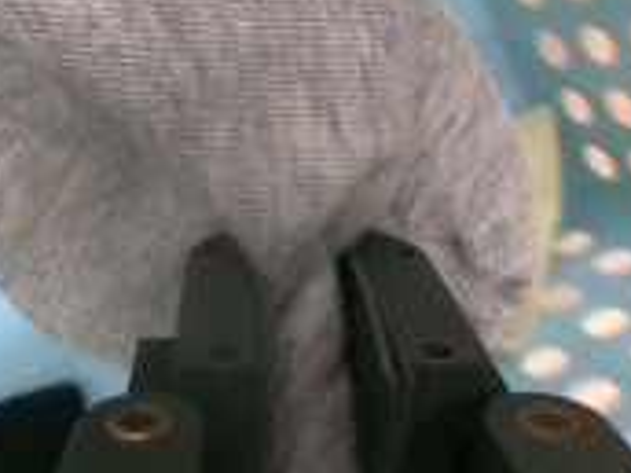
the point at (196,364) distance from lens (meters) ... 0.08
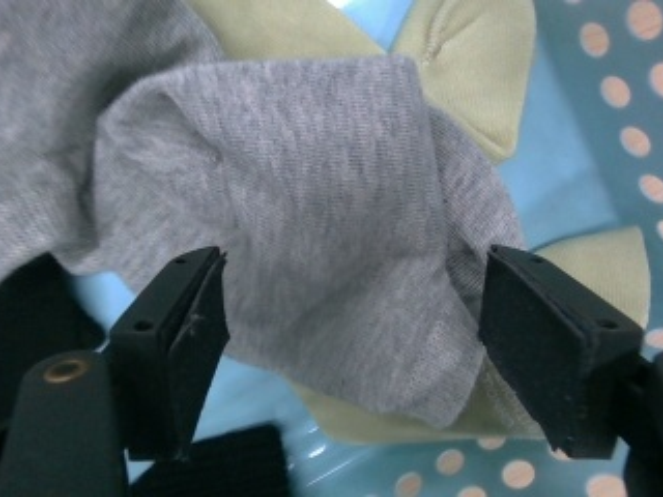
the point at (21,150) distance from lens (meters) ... 0.10
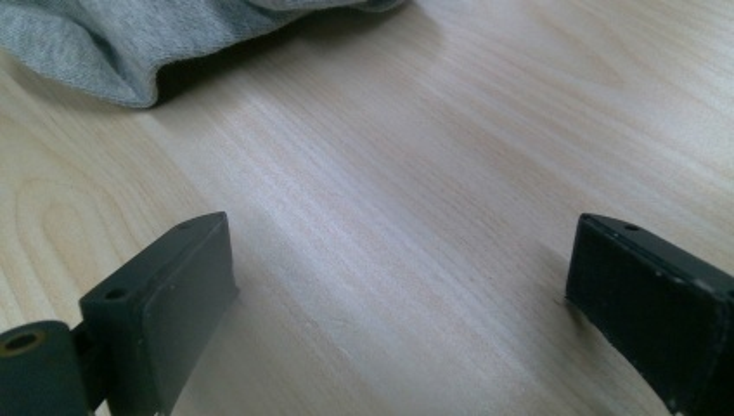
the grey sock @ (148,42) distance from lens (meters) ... 0.12
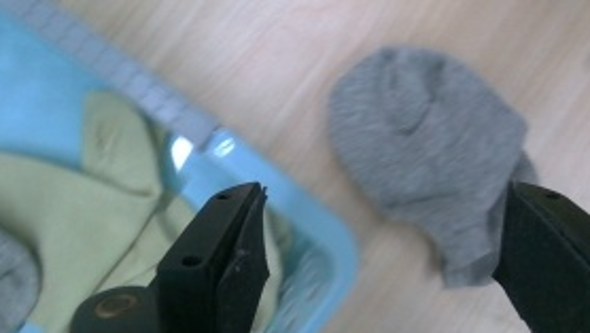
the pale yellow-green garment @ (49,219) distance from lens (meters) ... 0.23
